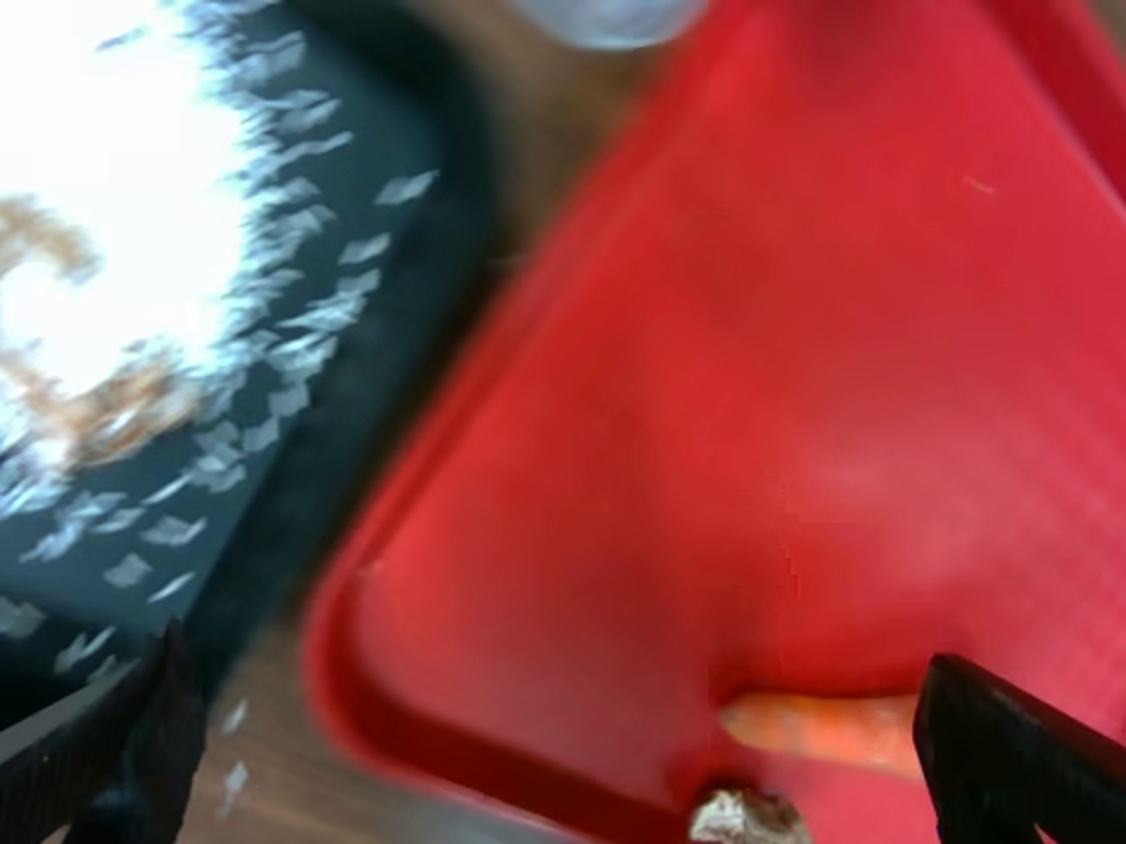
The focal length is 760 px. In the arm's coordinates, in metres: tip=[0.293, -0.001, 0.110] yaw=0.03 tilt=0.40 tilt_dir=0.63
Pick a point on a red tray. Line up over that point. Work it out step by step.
Red tray: pixel (869, 418)
Where the gripper would land: (417, 462)
Offset right in the picture: about 0.152 m
Offset up in the picture: about -0.001 m
Picture right, in the arm's axes = (cos(yaw), sin(yaw)) = (cos(0.03), sin(0.03)) = (1.000, 0.030)
Picture up, in the arm's axes = (-sin(yaw), cos(yaw)) = (-0.030, 1.000)
Move = offset right * picture right + offset up * picture up = 0.152 * (1.000, 0.030) + (-0.001) * (-0.030, 1.000) = (0.152, 0.004) m
Goal = tip + move = (0.293, -0.001) + (0.152, 0.004) = (0.445, 0.003) m
Length of the move = sqrt(0.152^2 + 0.004^2) = 0.152 m
Lined up before moving (within 0.02 m)? 0.152 >= 0.02, so no
